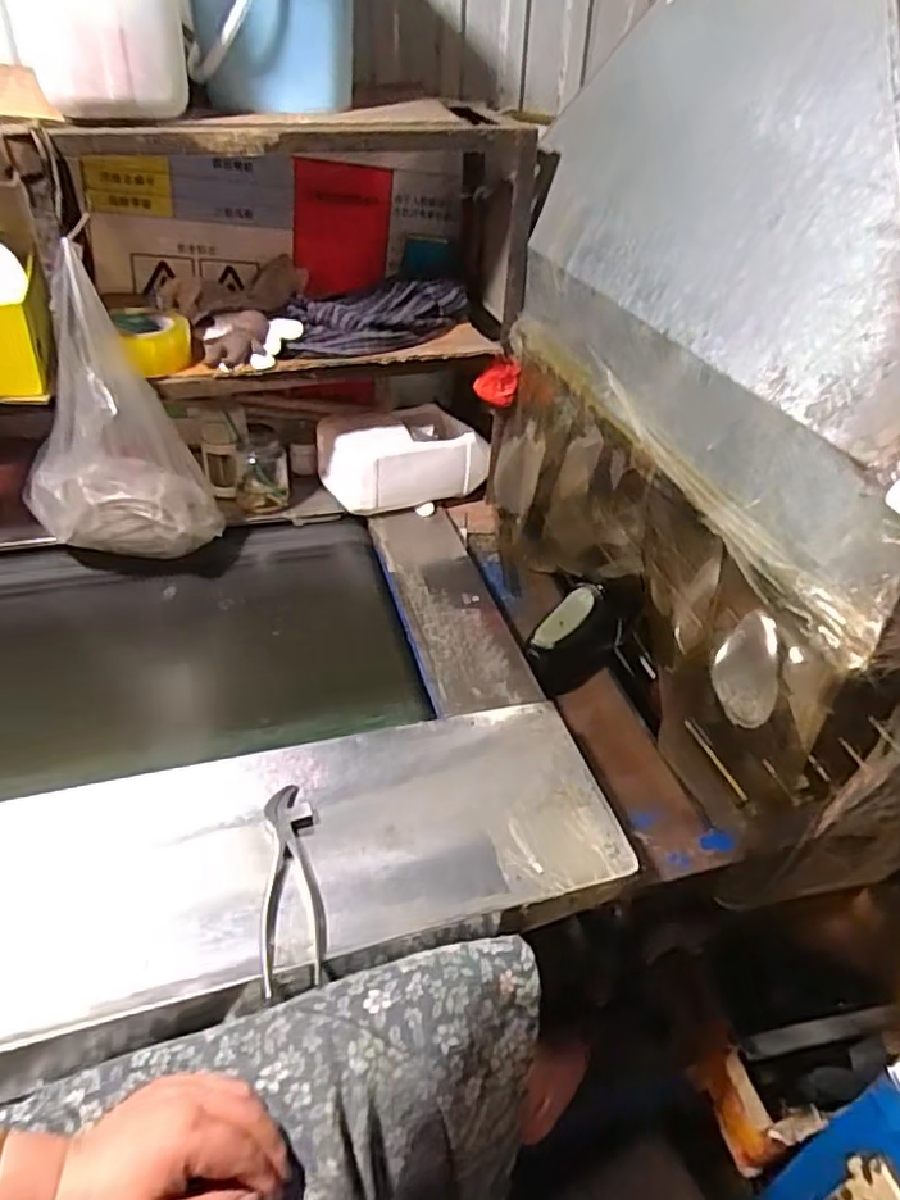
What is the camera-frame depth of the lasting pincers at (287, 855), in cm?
64.5
